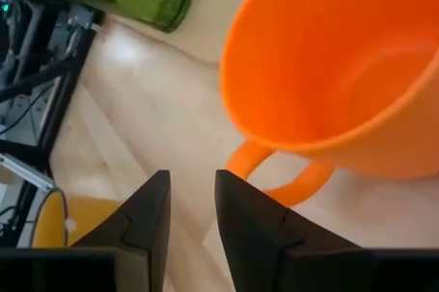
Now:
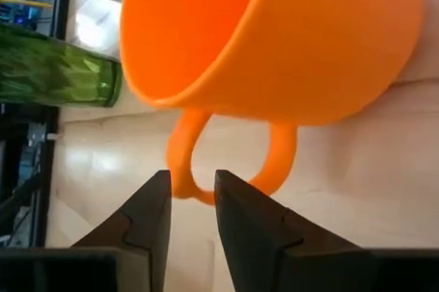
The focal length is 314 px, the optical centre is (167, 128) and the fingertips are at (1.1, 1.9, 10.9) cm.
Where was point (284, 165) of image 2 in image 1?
[312, 190]
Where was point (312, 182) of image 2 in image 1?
[326, 203]
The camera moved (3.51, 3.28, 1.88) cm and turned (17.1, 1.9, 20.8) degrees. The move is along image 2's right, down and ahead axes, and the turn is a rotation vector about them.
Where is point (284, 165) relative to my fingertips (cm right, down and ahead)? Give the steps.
Same point in image 1: (312, 190)
Lens distortion: small
With the camera's turn undone = (312, 190) rotated by (-17.1, -1.9, -20.8) degrees = (342, 232)
Parallax in y = 232 − 165 = 67 px
Pixels from centre = 232 − 128 = 104 px
Depth = (focal length × move down − pixels from centre × move ahead) / parallax = (314 × 3.28 − 104 × 1.88) / 67 = (1029.92 − 195.52) / 67 = 834.4 / 67 = 12.5 cm
Right of the camera = (x − centre x) × depth / focal length = (284 − 167) × 12.5 / 314 = 4.7 cm
Down from the camera = (y − centre y) × depth / focal length = (165 − 128) × 12.5 / 314 = 1.5 cm
From the fingertips = (right, down, depth) − fingertips = (4.7, 1.5, 12.5) − (1.1, 1.9, 10.9) = (3.6, -0.4, 1.6) cm
Is that point where the fingertips would close? no
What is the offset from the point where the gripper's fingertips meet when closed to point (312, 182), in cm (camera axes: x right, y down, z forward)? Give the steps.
Same point in image 1: (326, 203)
Lens distortion: small
With the camera's turn undone = (326, 203) rotated by (-17.1, -1.9, -20.8) degrees = (362, 240)
Parallax in y = 240 − 182 = 58 px
Pixels from centre = 240 − 128 = 112 px
Depth = (focal length × move down − pixels from centre × move ahead) / parallax = (314 × 3.28 − 112 × 1.88) / 58 = (1029.92 − 210.56) / 58 = 819.36 / 58 = 14.1 cm
Right of the camera = (x − centre x) × depth / focal length = (312 − 167) × 14.1 / 314 = 6.5 cm
Down from the camera = (y − centre y) × depth / focal length = (182 − 128) × 14.1 / 314 = 2.4 cm
From the fingertips = (right, down, depth) − fingertips = (6.5, 2.4, 14.1) − (1.1, 1.9, 10.9) = (5.4, 0.5, 3.2) cm
Is that point where the fingertips would close? no
